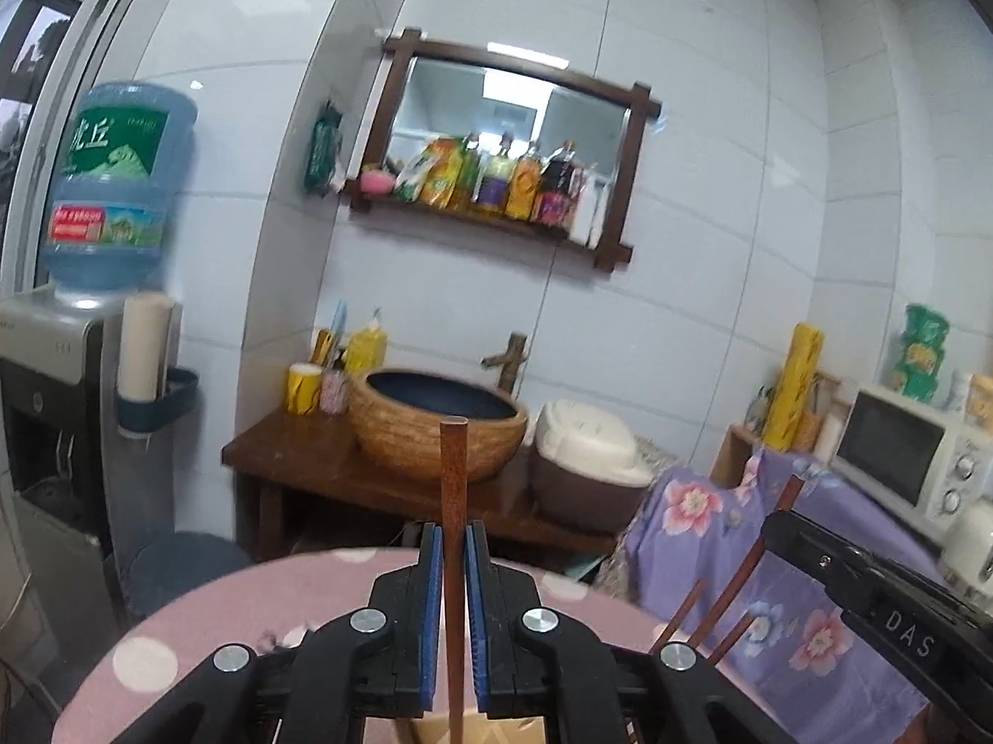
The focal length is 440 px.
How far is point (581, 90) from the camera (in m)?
0.92
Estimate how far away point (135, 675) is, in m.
0.29
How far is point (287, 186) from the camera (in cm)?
75.2
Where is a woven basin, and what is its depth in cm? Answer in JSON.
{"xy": [399, 408], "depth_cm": 79.4}
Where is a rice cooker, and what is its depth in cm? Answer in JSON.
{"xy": [591, 477], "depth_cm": 73.3}
